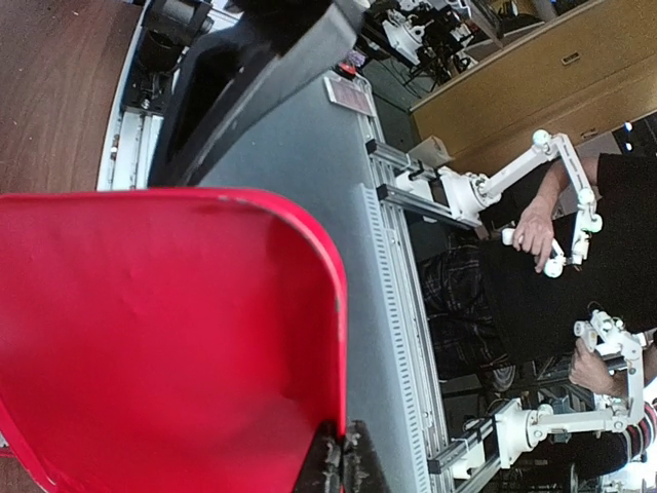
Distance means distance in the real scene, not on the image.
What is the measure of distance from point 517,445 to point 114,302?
2.924 feet

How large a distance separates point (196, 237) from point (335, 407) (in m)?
0.055

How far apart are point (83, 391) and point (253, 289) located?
0.089 meters

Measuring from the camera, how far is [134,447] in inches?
4.18

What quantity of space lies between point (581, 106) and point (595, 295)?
1.829m

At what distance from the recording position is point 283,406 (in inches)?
3.61

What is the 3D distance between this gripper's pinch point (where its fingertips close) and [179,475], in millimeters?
73

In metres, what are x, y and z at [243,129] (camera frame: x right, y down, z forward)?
(-0.027, -0.037, 0.093)

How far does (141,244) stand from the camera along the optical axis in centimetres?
7.8

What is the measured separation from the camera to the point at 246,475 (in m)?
0.103

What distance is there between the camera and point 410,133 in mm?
2595

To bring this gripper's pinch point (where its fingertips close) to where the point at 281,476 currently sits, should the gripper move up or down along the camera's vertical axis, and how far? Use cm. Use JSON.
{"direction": "down", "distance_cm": 2.1}

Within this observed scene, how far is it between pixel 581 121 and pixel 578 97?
0.177 metres

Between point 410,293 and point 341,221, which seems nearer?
point 341,221

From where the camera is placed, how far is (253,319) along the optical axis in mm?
83

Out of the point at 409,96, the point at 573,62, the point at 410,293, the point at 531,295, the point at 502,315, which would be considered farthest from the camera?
the point at 409,96

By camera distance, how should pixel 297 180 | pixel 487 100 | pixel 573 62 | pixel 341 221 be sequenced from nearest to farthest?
pixel 297 180 < pixel 341 221 < pixel 573 62 < pixel 487 100

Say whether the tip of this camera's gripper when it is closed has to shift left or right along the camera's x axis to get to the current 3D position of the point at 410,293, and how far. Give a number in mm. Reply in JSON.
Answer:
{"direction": "right", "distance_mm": 139}

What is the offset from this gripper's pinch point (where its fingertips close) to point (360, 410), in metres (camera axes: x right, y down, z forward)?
(0.033, 0.176, 0.389)

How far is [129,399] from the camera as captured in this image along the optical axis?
9.8 cm

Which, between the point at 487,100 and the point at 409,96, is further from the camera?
the point at 409,96

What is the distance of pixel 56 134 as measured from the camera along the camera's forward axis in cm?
29.7

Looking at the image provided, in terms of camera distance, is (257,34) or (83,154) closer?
(257,34)

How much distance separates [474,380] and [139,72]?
1.366 meters

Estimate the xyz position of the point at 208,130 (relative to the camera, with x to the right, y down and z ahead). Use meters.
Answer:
(-0.037, -0.036, 0.090)

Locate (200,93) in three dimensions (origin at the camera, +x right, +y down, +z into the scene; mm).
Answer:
(-50, -59, 110)

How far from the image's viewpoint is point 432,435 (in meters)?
0.573
